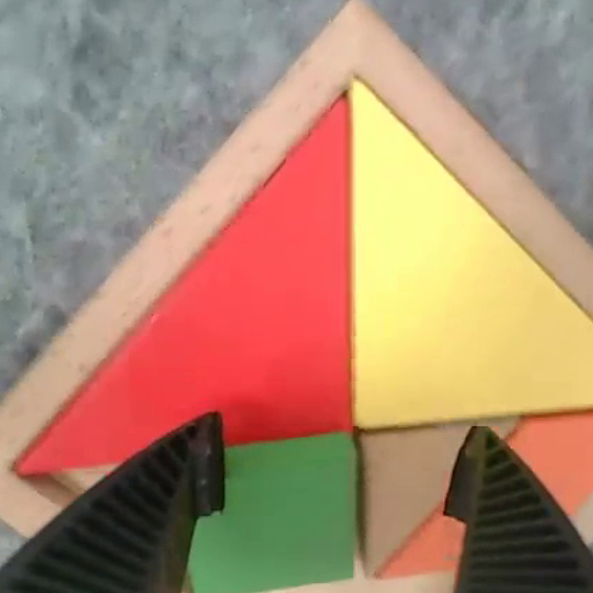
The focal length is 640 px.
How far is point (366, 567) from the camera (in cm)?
15.0
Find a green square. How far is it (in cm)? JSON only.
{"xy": [285, 512], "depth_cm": 13.6}
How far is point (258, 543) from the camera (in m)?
0.137
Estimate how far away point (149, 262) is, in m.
0.128
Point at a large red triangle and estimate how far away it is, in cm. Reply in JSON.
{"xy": [250, 321], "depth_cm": 13.2}
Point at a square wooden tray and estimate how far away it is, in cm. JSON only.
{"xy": [222, 182], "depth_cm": 12.6}
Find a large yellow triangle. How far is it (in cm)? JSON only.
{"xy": [446, 307], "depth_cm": 13.5}
